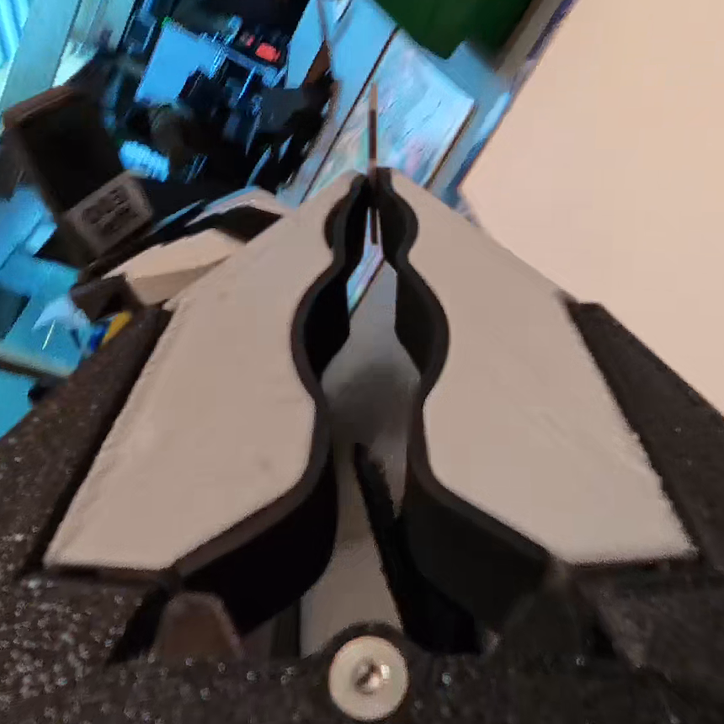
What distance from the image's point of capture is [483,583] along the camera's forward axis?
7.6cm

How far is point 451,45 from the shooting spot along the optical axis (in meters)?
0.37

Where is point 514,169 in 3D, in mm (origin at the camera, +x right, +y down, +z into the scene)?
(75, -95, 315)

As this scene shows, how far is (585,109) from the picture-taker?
27.4 cm

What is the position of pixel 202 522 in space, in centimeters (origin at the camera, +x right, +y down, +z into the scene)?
(-1.5, 1.5, 7.1)

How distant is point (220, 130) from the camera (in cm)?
407.0

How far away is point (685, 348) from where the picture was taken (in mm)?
189

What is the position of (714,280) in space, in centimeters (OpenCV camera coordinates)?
(9.9, -2.4, 18.6)

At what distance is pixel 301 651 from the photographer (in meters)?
0.36

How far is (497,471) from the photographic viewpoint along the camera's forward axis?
7.5cm

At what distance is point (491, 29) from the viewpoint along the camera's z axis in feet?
1.22

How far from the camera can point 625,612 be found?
0.209 ft
